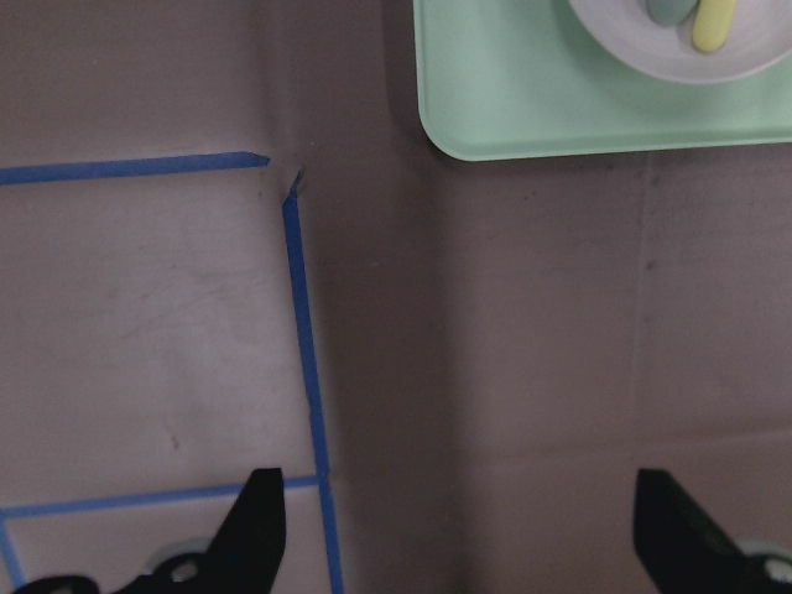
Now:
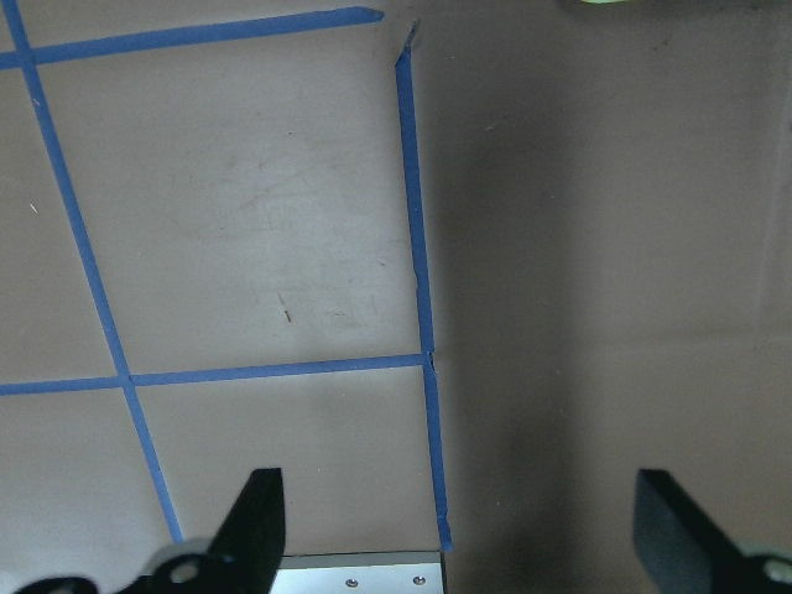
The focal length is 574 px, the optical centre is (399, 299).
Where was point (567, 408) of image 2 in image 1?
[459, 520]
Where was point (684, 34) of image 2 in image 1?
[552, 184]
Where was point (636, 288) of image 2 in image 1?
[519, 407]
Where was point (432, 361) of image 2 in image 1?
[328, 482]
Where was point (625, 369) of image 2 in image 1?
[512, 481]
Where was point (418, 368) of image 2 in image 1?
[314, 488]
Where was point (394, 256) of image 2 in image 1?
[284, 383]
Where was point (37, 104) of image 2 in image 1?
out of view
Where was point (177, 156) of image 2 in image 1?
[52, 288]
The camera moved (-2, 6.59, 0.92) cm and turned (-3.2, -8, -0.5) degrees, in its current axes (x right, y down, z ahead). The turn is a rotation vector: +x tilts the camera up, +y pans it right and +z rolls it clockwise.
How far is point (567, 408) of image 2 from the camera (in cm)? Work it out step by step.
Same point in image 1: (459, 520)
Lens distortion: small
With the camera's turn undone = (459, 520) rotated by (3.2, 8, 0.5) degrees = (538, 490)
Disparity in y = 490 - 408 = 82 px
Pixels from centre = 490 - 299 = 191 px
Depth = (focal length · move down - pixels from centre · move ahead) / disparity = (574 · 6.59 - 191 · 0.92) / 82 = (3782.66 - 175.72) / 82 = 3606.94 / 82 = 44.0 cm
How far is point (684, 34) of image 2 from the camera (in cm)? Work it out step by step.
Same point in image 1: (552, 184)
Lens distortion: small
With the camera's turn undone = (552, 184) rotated by (3.2, 8, 0.5) degrees = (646, 145)
Disparity in y = 145 - 34 = 111 px
Pixels from centre = 145 - 299 = -154 px
Depth = (focal length · move down - pixels from centre · move ahead) / disparity = (574 · 6.59 - (-154) · 0.92) / 111 = (3782.66 - (-141.68)) / 111 = 3924.34 / 111 = 35.4 cm
